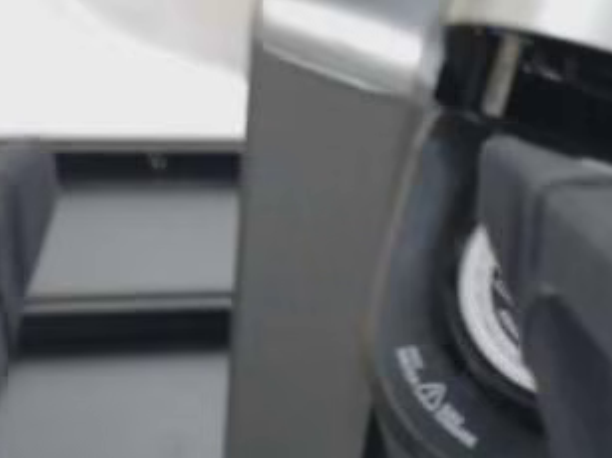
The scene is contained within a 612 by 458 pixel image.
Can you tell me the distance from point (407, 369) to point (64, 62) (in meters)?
0.67

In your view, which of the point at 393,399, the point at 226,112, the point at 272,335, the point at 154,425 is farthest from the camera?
the point at 226,112

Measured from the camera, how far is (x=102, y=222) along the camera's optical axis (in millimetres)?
744

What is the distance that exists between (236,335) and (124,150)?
38.5cm

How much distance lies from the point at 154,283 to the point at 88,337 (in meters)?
0.05

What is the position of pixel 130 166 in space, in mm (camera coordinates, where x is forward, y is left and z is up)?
(794, 110, 39)

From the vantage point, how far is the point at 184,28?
3.129ft

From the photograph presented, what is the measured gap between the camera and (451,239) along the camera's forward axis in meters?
0.29

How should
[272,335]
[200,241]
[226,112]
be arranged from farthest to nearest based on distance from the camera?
[226,112] > [200,241] > [272,335]

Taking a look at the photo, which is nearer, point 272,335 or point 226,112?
point 272,335

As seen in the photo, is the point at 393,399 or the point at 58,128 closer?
the point at 393,399

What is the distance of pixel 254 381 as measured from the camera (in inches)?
16.83

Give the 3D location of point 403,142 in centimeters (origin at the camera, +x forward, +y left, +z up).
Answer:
(35.5, -2.7, 2.4)

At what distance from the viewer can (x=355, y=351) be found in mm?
399

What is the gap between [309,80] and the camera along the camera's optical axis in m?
0.36

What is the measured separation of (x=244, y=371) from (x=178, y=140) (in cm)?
39.8

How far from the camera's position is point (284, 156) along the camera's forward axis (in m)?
0.38

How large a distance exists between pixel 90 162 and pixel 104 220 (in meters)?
0.06

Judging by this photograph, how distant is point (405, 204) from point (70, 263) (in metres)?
0.43

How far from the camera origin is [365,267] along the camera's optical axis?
382 mm

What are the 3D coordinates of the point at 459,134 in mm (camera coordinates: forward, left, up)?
(298, -36, 22)

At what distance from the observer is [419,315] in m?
0.28

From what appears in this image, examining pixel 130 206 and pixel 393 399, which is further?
pixel 130 206
